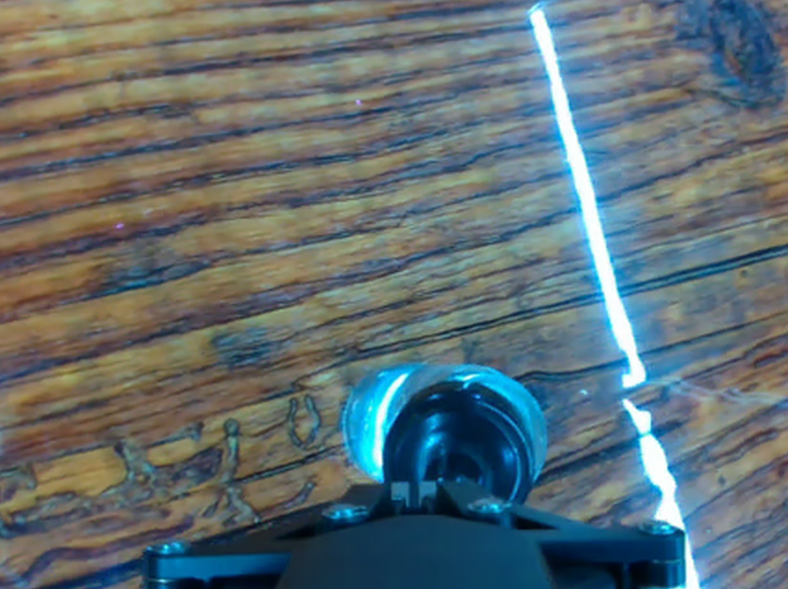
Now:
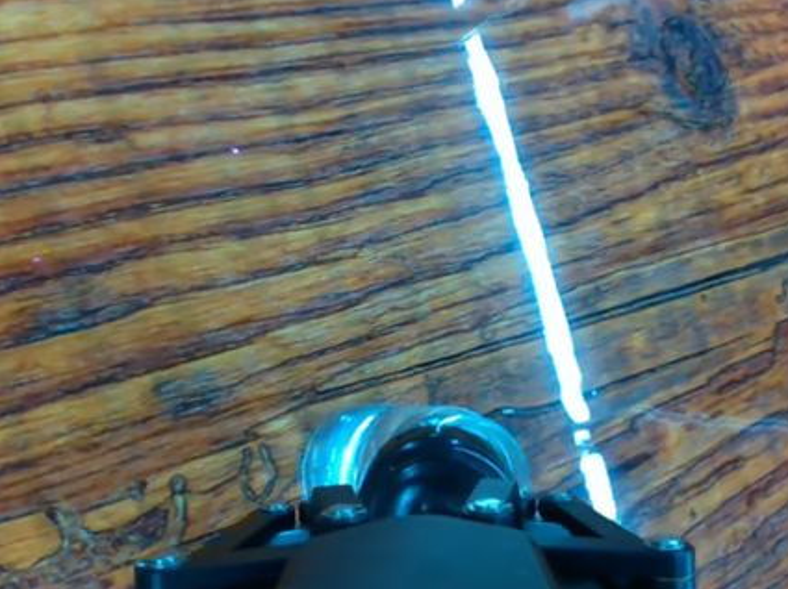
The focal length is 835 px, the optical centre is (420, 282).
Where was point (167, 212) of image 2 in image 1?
[227, 182]
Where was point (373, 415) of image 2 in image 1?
[408, 373]
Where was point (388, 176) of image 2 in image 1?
[432, 151]
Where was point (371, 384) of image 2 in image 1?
[410, 345]
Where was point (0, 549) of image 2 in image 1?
[74, 477]
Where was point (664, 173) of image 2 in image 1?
[709, 150]
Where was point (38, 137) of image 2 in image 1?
[113, 113]
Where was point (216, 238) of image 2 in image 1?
[270, 206]
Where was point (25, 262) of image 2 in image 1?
[100, 224]
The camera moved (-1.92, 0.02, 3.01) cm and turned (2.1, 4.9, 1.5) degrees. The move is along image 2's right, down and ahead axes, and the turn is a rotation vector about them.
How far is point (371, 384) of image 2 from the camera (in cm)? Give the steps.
In image 1: (410, 345)
Lens distortion: small
Without the rotation = (410, 345) rotated by (-2.1, -4.9, -1.5) degrees = (340, 377)
Shift in x = 340 - 371 = -31 px
Pixels from centre = 340 - 420 = -80 px
Depth = (focal length * move right - pixels from centre * move ahead) / shift = (835 * (-1.92) - (-80) * 3.01) / (-31) = (-1603.2 - (-240.8)) / (-31) = -1362.4 / (-31) = 43.9 cm
